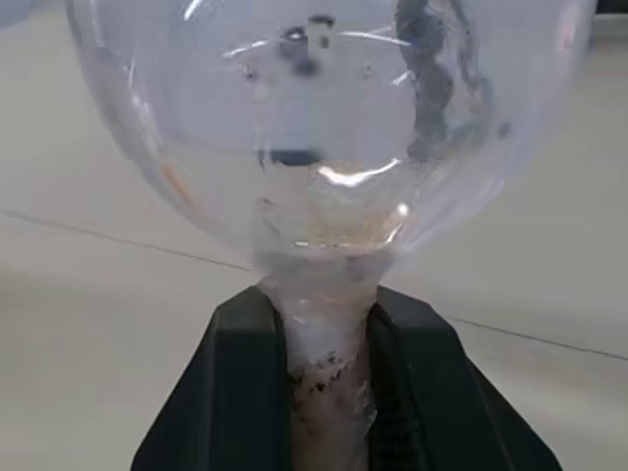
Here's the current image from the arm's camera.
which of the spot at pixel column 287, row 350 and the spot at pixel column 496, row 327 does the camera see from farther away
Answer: The spot at pixel column 496, row 327
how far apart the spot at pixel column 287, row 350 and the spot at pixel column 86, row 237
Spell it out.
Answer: Two hundred four millimetres
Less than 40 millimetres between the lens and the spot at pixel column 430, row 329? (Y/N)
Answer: N
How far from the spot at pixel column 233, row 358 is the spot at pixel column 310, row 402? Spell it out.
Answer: Thirteen millimetres
